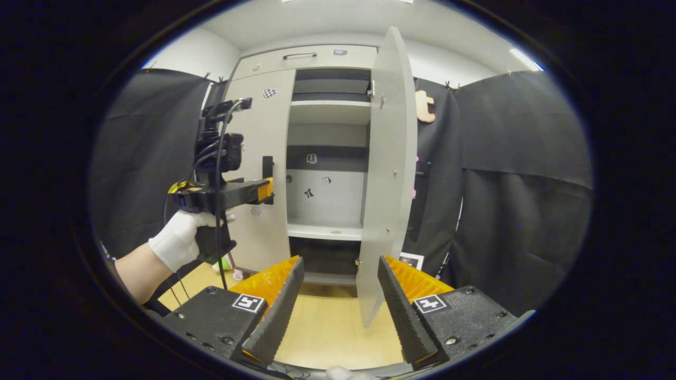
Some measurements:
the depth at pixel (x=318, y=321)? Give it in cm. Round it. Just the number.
48
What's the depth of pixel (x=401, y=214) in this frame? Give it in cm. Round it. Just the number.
21
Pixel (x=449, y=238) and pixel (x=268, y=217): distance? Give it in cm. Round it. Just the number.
124
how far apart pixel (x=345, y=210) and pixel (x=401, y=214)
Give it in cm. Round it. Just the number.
61
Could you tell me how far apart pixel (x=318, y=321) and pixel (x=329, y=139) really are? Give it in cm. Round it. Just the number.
88
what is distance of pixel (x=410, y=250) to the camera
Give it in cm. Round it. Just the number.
110
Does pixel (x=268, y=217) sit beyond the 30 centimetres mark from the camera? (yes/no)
Yes
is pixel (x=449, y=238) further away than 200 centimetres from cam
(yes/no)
No
